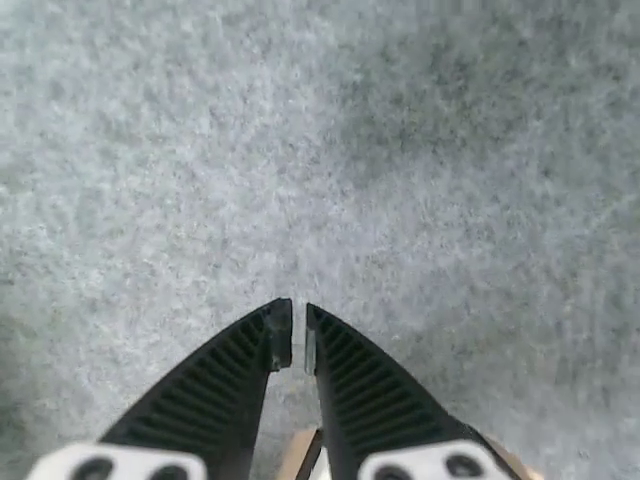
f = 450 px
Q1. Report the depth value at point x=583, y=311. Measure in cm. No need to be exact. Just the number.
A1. 19

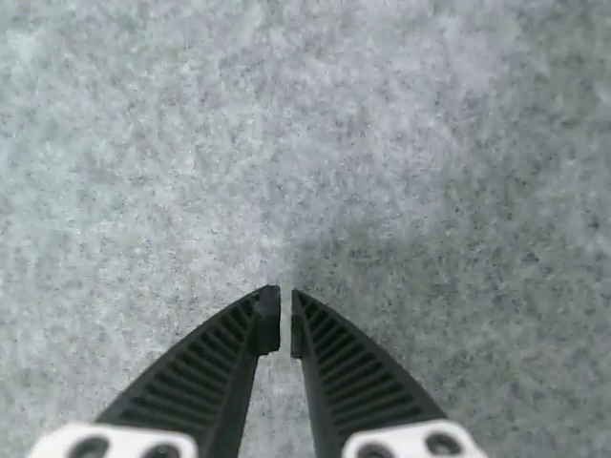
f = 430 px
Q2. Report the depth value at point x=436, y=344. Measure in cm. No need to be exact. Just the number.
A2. 13

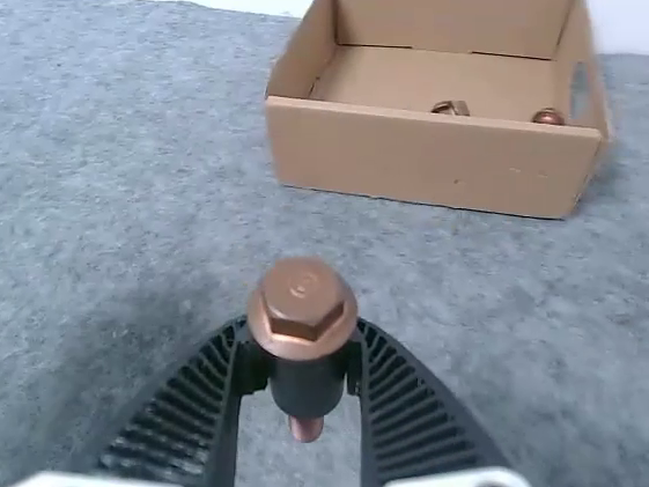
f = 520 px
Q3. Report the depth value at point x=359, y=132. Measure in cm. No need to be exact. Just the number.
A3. 30

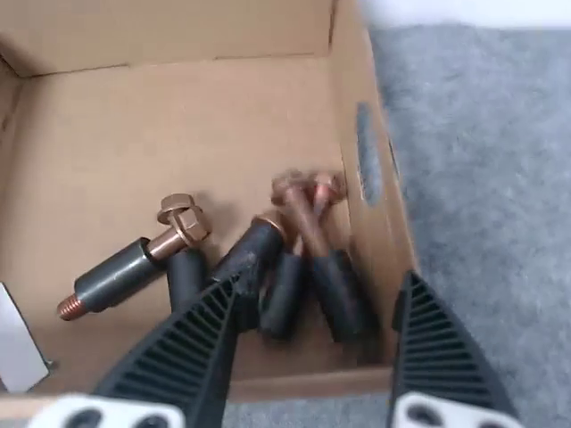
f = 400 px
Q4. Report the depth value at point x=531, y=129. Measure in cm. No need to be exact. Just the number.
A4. 23

